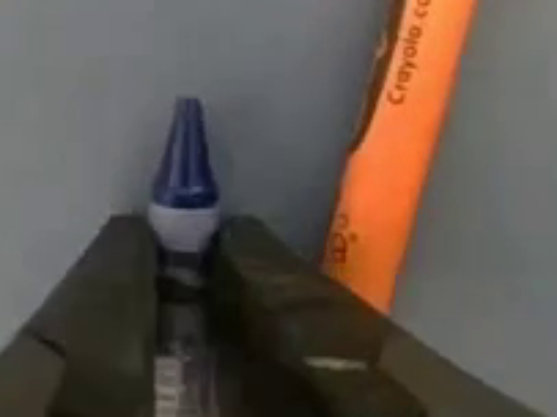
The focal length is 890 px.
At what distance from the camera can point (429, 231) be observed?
0.11m

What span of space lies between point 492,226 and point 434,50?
2.3 centimetres

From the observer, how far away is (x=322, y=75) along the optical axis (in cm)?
10.1

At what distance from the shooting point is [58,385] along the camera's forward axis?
64 millimetres

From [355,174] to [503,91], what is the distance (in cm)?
1.9

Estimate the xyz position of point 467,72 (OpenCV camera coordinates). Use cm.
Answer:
(2.0, -1.5, 10.2)

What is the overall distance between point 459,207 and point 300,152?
0.062ft

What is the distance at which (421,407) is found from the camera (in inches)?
2.57

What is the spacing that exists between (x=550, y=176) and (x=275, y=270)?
0.04m

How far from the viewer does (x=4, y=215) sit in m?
0.10

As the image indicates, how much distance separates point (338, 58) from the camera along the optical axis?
0.330 ft

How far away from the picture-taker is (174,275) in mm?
101

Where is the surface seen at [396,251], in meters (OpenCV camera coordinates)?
(0.012, 0.004, 0.103)

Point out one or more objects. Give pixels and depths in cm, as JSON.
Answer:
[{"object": "blue crayon", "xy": [185, 168], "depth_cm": 9.8}]

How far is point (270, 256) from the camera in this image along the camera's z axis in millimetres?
91
